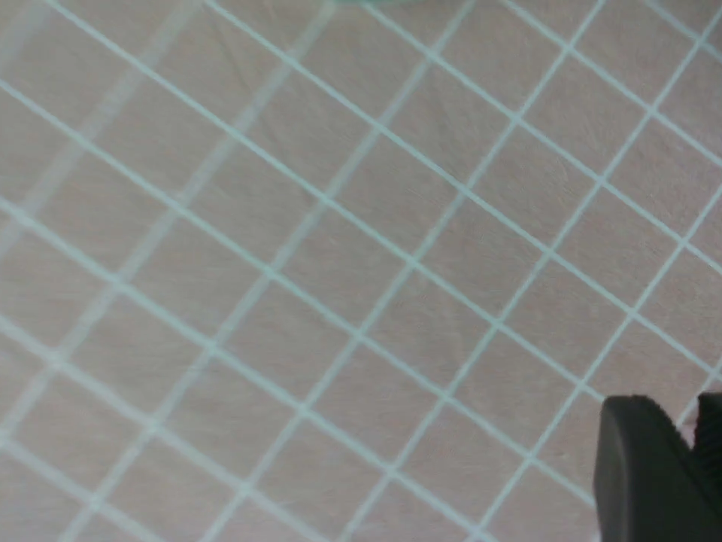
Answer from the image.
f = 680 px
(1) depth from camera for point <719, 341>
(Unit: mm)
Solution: ~321 millimeters
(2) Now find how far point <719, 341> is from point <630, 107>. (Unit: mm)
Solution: ~121 millimeters
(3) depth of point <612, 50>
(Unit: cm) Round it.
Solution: ~33 centimeters
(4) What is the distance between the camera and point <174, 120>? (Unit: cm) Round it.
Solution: ~32 centimeters
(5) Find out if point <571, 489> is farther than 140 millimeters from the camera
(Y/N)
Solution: Y
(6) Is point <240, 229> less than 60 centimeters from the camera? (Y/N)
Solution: Y
